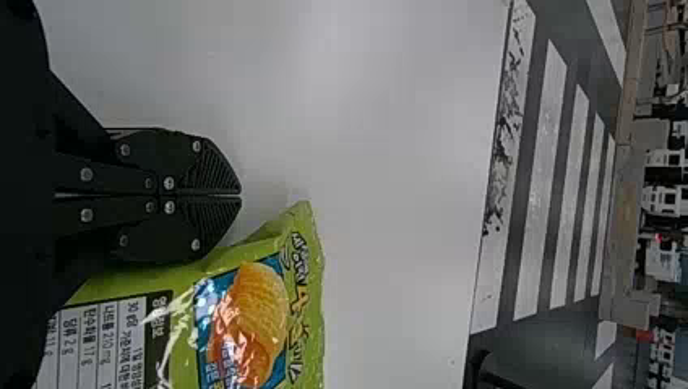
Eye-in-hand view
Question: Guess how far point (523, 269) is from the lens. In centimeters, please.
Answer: 276.6 cm

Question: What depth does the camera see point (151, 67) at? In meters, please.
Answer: 0.176 m

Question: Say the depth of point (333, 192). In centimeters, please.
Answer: 26.8 cm

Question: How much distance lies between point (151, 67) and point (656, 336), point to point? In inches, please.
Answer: 575.9 in

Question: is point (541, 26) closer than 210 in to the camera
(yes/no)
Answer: yes

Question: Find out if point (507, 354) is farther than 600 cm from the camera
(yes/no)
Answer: no

